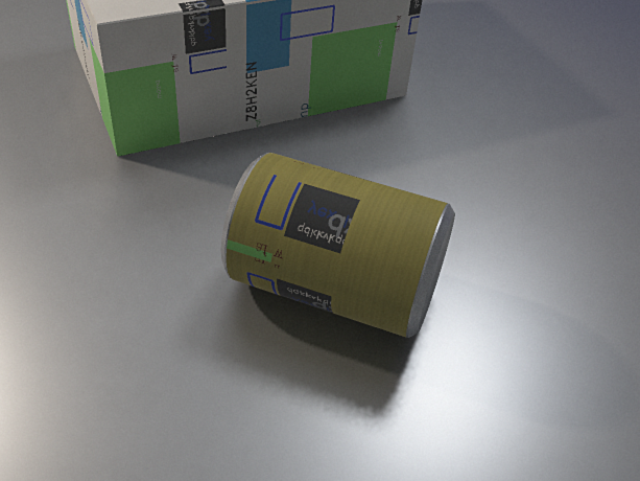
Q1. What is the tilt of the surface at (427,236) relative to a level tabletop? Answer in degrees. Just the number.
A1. 20

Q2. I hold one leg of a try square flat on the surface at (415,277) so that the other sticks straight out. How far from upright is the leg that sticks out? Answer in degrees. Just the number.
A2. 52

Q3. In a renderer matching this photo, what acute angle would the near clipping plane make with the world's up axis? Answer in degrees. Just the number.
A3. 45

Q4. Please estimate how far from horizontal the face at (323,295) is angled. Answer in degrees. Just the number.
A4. 85

